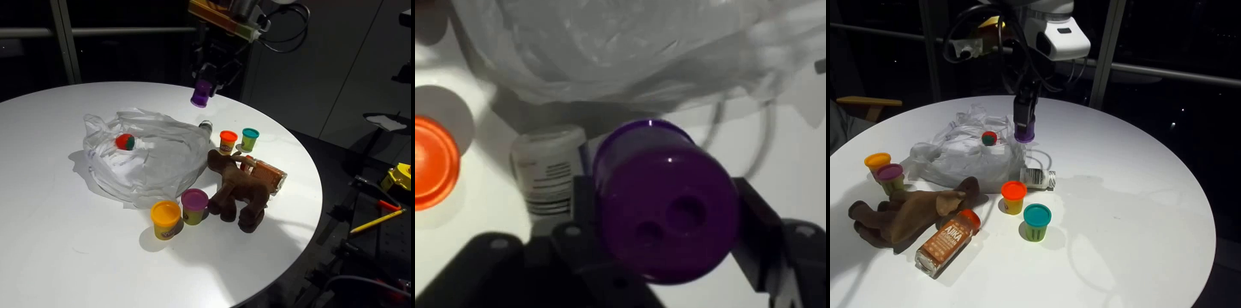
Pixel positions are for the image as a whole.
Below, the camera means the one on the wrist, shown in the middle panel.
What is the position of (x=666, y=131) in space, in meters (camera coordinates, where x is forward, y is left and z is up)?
(0.185, -0.017, 0.009)

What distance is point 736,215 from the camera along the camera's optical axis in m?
0.150

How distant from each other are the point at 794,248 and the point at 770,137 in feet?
0.852

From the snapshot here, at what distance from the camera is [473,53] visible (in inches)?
11.29

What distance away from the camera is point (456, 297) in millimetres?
96

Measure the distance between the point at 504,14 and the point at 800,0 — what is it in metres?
0.167

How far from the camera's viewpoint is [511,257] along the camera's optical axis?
0.111 meters

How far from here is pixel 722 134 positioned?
0.356 metres

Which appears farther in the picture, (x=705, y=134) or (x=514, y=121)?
(x=705, y=134)

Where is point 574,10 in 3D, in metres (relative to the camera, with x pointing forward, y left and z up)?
(0.295, 0.029, 0.089)

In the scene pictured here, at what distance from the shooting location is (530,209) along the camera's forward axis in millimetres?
285

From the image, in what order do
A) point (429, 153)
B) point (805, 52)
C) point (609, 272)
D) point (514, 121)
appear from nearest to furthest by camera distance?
point (609, 272), point (429, 153), point (805, 52), point (514, 121)

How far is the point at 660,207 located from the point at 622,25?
19.0cm

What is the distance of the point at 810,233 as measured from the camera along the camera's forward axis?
130mm

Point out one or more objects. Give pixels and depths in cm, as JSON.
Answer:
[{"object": "purple cylinder", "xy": [666, 163], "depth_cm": 14.6}]

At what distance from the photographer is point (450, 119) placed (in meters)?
0.291

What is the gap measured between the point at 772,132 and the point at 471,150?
0.218 m

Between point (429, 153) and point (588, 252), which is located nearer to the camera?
point (588, 252)
